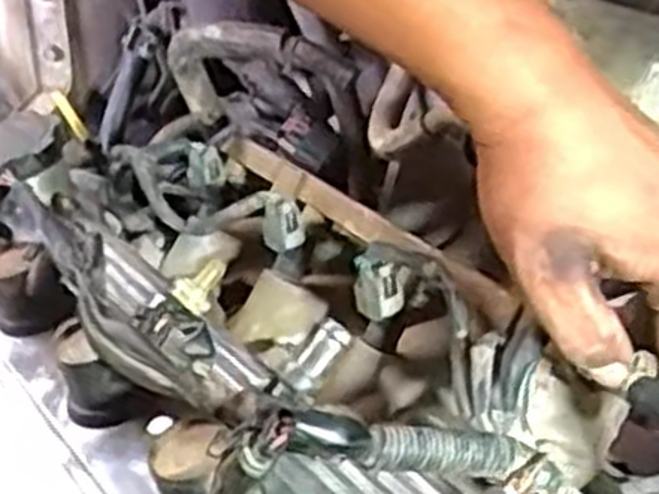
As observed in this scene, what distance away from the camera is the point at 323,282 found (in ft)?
2.03

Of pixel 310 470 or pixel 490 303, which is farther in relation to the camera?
pixel 490 303

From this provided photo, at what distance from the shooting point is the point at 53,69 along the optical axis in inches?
32.98

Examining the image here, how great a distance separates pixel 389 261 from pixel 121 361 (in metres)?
0.15

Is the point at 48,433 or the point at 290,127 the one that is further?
the point at 290,127

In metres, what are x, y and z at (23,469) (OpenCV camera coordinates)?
(-0.127, 0.093, 0.436)

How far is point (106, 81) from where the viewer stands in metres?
0.83

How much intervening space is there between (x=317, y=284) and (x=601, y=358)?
0.24 m

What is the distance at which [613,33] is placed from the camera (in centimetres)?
53.1

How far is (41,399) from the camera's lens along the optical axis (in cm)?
46.8

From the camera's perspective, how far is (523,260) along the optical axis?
0.41 meters

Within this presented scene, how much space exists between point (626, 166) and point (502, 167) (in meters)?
0.05

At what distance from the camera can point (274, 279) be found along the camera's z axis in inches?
23.48

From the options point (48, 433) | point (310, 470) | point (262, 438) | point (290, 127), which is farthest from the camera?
point (290, 127)

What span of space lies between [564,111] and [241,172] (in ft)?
0.96

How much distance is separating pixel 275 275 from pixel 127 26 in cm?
30.7

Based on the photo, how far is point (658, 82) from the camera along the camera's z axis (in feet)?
1.69

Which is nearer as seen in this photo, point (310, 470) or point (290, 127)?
point (310, 470)

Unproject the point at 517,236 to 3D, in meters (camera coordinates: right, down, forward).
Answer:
(0.072, -0.004, 0.410)

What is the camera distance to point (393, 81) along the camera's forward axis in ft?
1.93

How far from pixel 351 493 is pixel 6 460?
0.15 m

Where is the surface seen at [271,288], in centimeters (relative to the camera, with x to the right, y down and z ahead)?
(-3.3, 2.4, 59.9)

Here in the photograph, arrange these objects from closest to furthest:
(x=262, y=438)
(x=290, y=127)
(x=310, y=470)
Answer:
(x=262, y=438) → (x=310, y=470) → (x=290, y=127)
